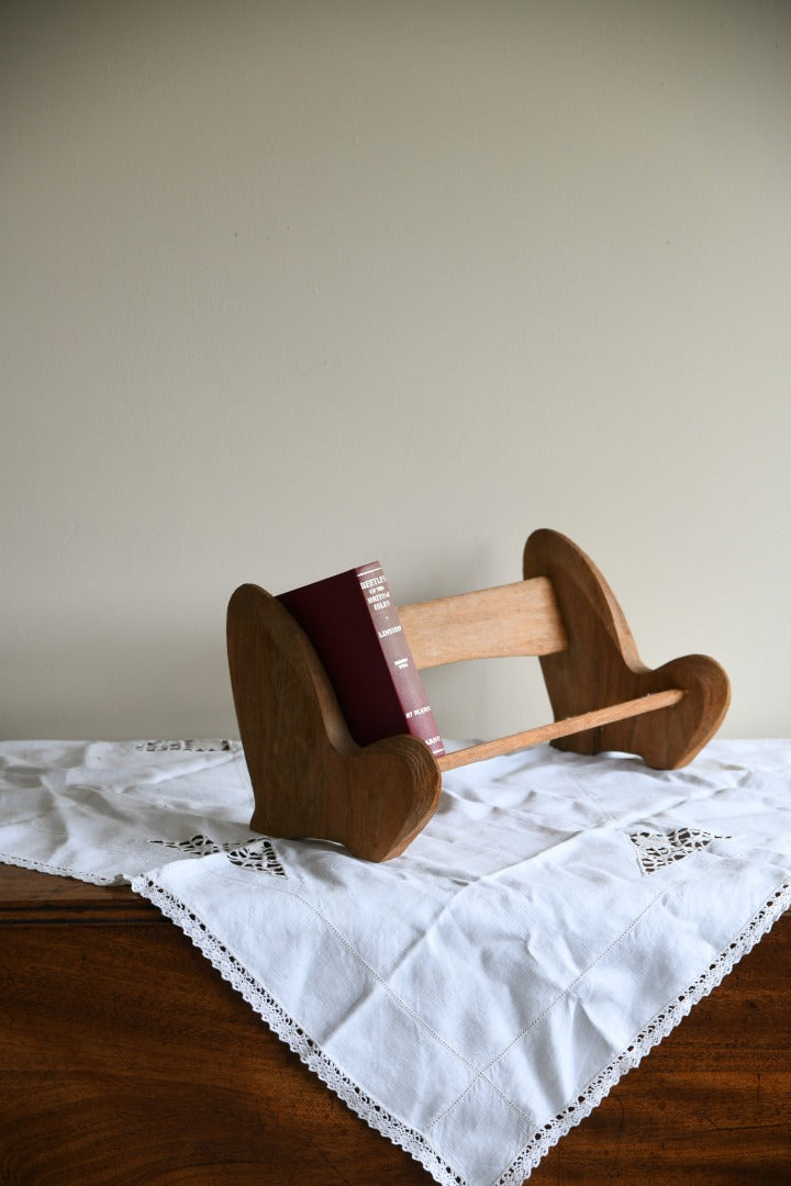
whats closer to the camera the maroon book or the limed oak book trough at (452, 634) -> The maroon book is nearer.
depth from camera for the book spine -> 108 cm.
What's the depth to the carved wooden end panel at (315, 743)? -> It's 107 cm away.
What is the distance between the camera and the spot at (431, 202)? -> It's 142 cm away.
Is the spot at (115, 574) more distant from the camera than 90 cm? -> Yes.
